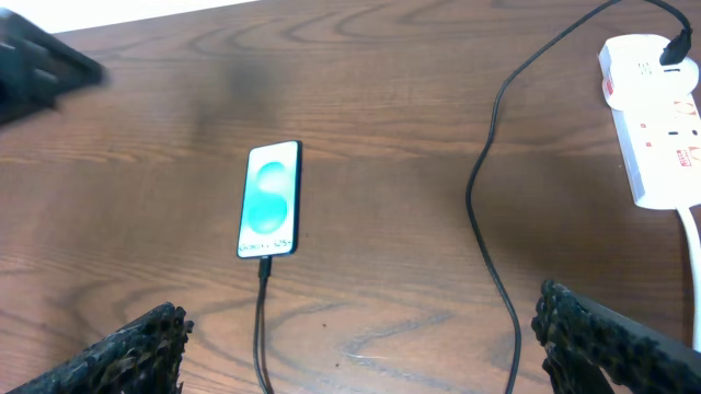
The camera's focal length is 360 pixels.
If the black plug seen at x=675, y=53 were turned to face away from the phone, which way would it face in the image, right or left?
[a] left
[b] right
b
After turning the image a quarter turn counterclockwise, would the phone sit below or above the white adapter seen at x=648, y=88?
[a] above
[b] below
b
After a vertical flip (top swapped with bottom), which half of the image would the black plug be in, left or right?
[a] right
[b] left
a
Would the white adapter be cut away before the middle if you cropped the photo bit by bit from its left side?
[a] yes
[b] no
b
In a y-up frame laid over the photo, is the y component of the offset vector from the phone toward the black plug negative or positive?
[a] positive
[b] negative
a
